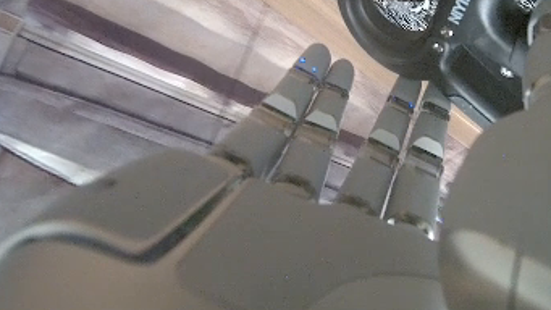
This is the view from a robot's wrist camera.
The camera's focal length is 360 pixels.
Of pixel <322, 0> and pixel <147, 142>, which sits deeper in the scene?
=> pixel <147, 142>
how far away is pixel <55, 165> from pixel <63, 115>
Report lengths in mm.
=> around 70 mm
Tell me the distance from the camera to pixel <94, 136>. Report lengths in mm.
=> around 654 mm
How far away does pixel <63, 115> sit from the point where this was shot in mm?
=> around 640 mm
I want to know how far pixel <322, 0> is from pixel <105, 168>. Report lengths in mm.
=> around 420 mm
